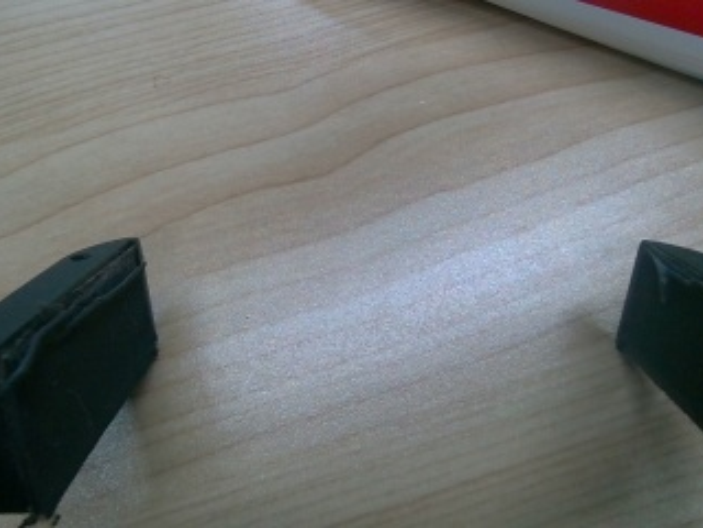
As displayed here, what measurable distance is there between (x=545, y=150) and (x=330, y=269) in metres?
0.06

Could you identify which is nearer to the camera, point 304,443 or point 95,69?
point 304,443

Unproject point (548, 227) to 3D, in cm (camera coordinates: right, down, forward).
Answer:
(4.5, -0.8, 10.9)

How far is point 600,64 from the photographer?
128 millimetres

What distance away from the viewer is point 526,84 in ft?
0.41

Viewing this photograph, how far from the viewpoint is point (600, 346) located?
0.10m

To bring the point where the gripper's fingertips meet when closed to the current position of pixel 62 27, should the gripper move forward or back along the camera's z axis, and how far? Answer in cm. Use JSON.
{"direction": "forward", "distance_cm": 1.8}

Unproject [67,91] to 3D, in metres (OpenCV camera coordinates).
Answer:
(-0.073, -0.044, 0.122)

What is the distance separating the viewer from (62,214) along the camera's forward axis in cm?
10.9

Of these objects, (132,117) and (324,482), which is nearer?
(324,482)

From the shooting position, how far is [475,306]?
0.10 metres

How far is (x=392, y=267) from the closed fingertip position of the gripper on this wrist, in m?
0.007

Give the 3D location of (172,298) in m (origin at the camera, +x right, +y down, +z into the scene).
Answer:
(-0.038, 0.007, 0.102)

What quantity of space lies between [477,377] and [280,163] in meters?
0.07

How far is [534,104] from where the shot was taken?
4.80 inches

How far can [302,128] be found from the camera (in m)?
0.12

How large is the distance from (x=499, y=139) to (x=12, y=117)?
0.12m

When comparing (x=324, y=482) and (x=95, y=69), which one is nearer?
(x=324, y=482)

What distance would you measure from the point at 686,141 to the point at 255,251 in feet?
0.36

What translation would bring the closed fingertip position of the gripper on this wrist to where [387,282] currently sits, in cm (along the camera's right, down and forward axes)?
(-0.3, 0.2, -0.8)

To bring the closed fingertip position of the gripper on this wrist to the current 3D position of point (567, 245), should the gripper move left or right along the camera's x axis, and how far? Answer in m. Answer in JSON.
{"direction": "right", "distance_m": 0.038}

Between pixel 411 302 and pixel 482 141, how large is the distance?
46 mm

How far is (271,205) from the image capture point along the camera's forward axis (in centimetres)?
11.0

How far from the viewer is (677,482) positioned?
0.09 meters

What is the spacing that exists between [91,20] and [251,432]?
11.9 centimetres
